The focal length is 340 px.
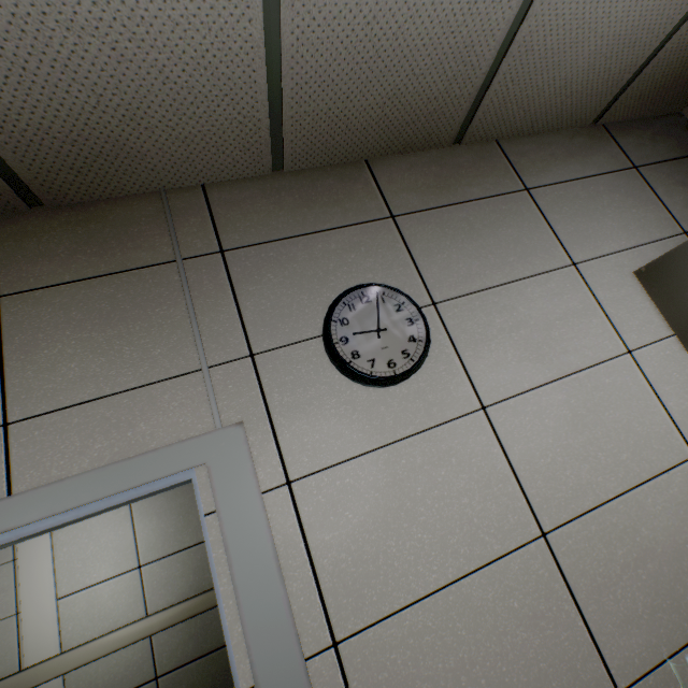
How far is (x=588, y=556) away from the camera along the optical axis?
49.4 inches

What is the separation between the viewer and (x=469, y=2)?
49.3 inches

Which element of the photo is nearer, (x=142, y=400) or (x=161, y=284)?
(x=142, y=400)

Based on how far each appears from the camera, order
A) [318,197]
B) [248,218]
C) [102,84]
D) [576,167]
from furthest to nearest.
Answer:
[576,167], [318,197], [248,218], [102,84]

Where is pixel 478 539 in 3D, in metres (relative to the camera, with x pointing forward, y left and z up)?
(1.22, -0.48, -0.69)

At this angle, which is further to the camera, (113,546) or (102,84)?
(113,546)

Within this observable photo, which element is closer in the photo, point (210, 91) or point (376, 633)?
point (376, 633)

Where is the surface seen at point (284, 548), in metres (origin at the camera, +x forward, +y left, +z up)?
(1.12, 0.20, -0.67)

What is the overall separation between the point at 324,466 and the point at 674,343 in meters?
1.76

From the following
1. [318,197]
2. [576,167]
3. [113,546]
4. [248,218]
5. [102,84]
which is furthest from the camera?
[113,546]

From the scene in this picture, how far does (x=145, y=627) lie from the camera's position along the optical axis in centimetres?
344

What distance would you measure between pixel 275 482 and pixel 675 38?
2830 millimetres

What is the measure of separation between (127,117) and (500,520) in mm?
1967

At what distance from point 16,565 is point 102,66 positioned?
4.72 m

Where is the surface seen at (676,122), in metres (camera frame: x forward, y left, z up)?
(2.30, -2.22, 1.48)

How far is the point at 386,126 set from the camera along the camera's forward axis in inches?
64.1

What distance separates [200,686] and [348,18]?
5193 millimetres

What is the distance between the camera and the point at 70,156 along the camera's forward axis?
127 centimetres

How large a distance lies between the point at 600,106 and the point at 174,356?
2.67 m

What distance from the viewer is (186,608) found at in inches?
139

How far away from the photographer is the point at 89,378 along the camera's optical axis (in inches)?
48.0

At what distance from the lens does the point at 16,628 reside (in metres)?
3.33

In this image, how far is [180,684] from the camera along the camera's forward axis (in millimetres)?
3369
